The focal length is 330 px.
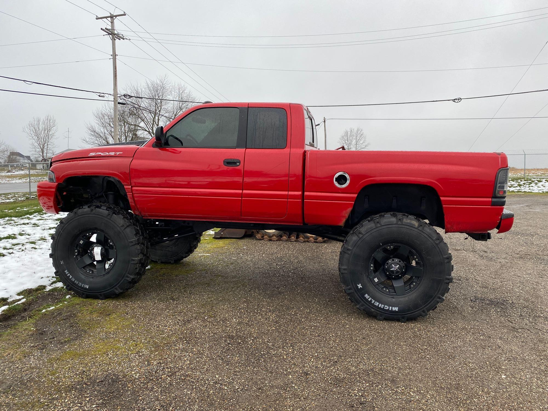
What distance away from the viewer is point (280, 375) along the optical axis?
2.37 meters

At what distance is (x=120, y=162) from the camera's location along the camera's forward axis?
11.9 feet

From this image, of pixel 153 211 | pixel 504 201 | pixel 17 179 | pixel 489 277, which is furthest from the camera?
pixel 17 179

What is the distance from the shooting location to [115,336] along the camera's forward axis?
2.90 meters

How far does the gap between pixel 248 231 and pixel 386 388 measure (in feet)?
17.9

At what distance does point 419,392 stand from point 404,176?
1.80 metres

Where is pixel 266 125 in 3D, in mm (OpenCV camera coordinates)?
(-82, -877, 3576)

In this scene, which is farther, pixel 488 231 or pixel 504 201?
pixel 488 231

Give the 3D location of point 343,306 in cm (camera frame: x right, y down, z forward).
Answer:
(77, 112, 362)

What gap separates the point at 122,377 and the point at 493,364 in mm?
2759

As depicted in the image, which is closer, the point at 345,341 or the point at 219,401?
the point at 219,401

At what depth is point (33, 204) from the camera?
11875mm

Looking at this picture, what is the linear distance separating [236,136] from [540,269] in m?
5.04

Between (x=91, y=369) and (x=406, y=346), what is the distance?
2492mm

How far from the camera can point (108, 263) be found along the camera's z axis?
4.54m

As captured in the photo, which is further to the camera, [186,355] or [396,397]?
[186,355]

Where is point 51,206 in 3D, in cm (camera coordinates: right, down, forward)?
(-264, 1, 387)

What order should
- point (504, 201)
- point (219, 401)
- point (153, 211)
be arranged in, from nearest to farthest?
1. point (219, 401)
2. point (504, 201)
3. point (153, 211)

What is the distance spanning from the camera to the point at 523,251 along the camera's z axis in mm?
6207

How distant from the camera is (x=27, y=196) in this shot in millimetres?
15305

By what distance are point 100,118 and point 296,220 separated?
41.1 m

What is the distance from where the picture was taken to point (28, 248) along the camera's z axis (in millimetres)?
5453

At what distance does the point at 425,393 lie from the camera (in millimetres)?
2189
